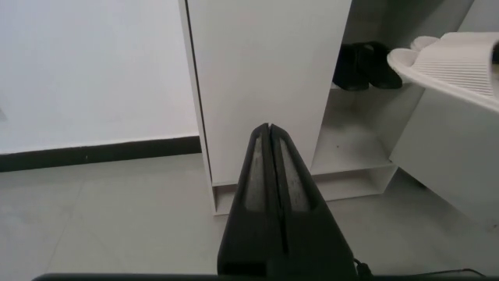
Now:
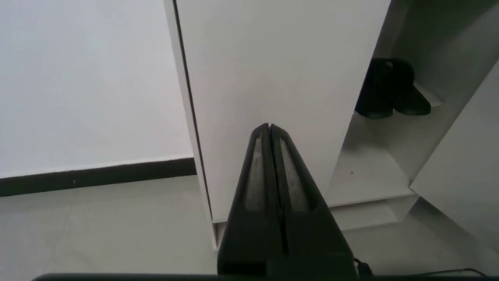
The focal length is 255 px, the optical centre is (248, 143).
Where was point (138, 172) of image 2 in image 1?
[145, 148]
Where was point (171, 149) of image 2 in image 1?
[175, 127]
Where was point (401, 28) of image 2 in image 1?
[379, 17]
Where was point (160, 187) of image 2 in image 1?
[165, 163]
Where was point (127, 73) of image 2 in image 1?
[138, 55]
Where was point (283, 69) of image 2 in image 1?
[272, 39]
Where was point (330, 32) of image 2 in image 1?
[308, 8]
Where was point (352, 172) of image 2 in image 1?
[337, 145]
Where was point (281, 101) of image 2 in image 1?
[271, 67]
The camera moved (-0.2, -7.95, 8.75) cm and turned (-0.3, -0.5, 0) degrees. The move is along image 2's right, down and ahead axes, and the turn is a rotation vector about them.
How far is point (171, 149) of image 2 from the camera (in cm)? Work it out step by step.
Match in image 1: (175, 127)
Lens distortion: small
Without the rotation = (175, 127) rotated by (0.3, 0.5, 0) degrees = (177, 126)
Parallax in y = 126 − 149 = -23 px
Pixels from centre = 126 − 143 = -17 px
Depth = (focal length × move down − pixels from centre × move ahead) ÷ parallax = (255 × (-7.95) − (-17) × 8.75) ÷ (-23) = (-2027.25 − (-148.75)) ÷ (-23) = -1878.5 ÷ (-23) = 81.7 cm
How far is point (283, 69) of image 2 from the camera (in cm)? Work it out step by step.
Match in image 1: (272, 39)
Lens distortion: small
Without the rotation = (272, 39) rotated by (0.3, 0.5, 0) degrees = (274, 37)
Parallax in y = 37 − 69 = -32 px
Pixels from centre = 37 − 143 = -106 px
Depth = (focal length × move down − pixels from centre × move ahead) ÷ parallax = (255 × (-7.95) − (-106) × 8.75) ÷ (-32) = (-2027.25 − (-927.5)) ÷ (-32) = -1099.75 ÷ (-32) = 34.4 cm
